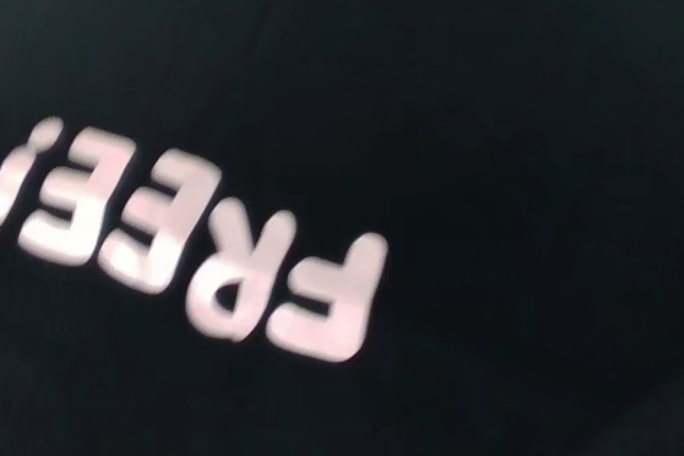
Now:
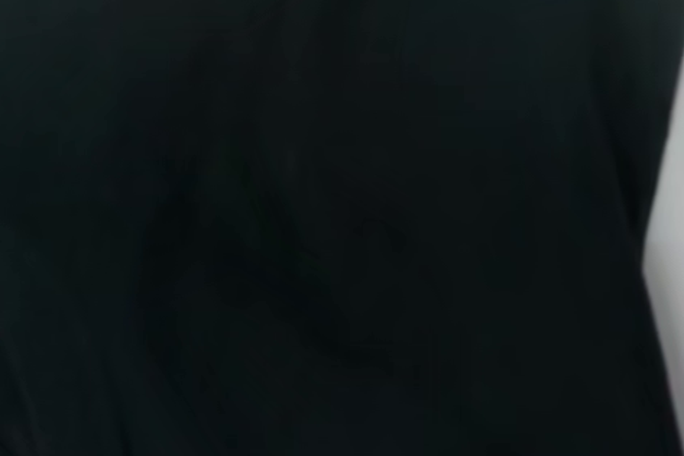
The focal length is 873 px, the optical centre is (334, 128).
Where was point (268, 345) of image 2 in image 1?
out of view
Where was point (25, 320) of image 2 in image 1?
out of view
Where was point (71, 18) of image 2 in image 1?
[173, 382]
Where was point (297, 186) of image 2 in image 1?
out of view
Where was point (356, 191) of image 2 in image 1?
out of view
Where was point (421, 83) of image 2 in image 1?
out of view
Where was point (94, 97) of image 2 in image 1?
out of view
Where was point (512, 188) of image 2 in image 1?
out of view
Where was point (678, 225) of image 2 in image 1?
out of view
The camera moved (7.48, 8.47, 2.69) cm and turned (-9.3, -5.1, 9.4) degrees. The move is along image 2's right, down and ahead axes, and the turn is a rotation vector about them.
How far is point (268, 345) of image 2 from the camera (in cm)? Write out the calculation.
In image 1: out of view, so can't triangulate
Depth ≈ 25.1 cm
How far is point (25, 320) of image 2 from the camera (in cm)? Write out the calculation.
In image 1: out of view, so can't triangulate
Depth ≈ 28.8 cm
